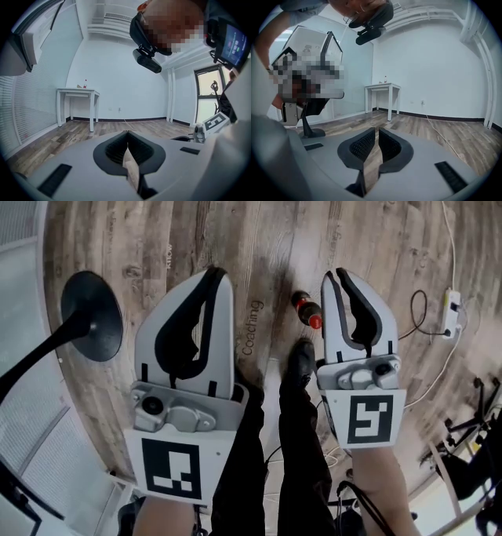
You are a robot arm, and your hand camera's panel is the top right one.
[INFO] farther object (the white table at 382,88 | the spot at pixel 365,47): the spot at pixel 365,47
[INFO] the spot at pixel 405,79 camera depth: 1.43 meters
[INFO] the spot at pixel 428,125 camera depth: 0.84 meters
[INFO] the spot at pixel 366,106 rearward offset from the spot at pixel 356,65: 0.28 meters
[INFO] lens-to-spot at pixel 374,52 distance: 1.79 meters
